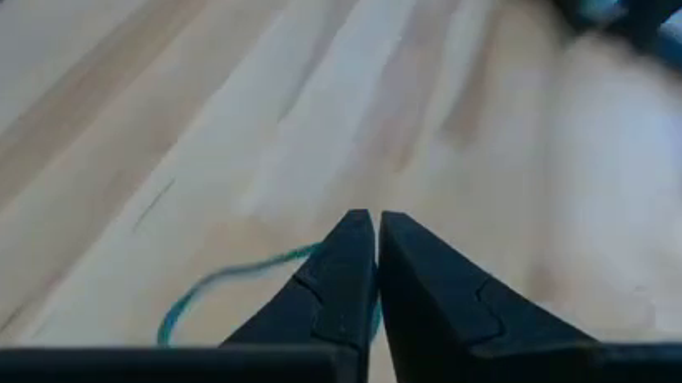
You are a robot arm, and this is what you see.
Prompt: Please tell me the depth of the spot at pixel (100, 325) as seen from the camera.
Options: 40 cm | 112 cm | 67 cm | 24 cm
Response: 24 cm

Prompt: Please tell me the depth of the spot at pixel (120, 295) as seen from the camera.
Options: 54 cm | 25 cm
Response: 25 cm

Prompt: Please tell me the depth of the spot at pixel (657, 62) as seen from the camera.
Options: 59 cm | 40 cm | 87 cm
Response: 59 cm

